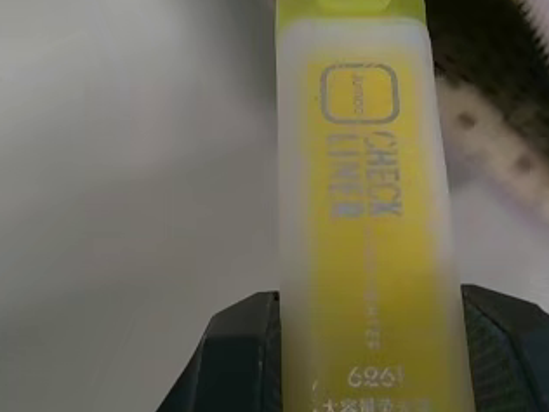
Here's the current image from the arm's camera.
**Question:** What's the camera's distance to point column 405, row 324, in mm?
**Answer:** 83 mm

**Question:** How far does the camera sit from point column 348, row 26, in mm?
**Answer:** 109 mm

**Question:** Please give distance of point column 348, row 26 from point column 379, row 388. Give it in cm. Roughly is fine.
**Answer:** 6 cm

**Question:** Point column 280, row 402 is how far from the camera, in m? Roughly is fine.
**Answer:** 0.08 m

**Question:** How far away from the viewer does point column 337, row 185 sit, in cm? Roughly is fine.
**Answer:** 9 cm

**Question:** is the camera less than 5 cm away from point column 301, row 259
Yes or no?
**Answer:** no

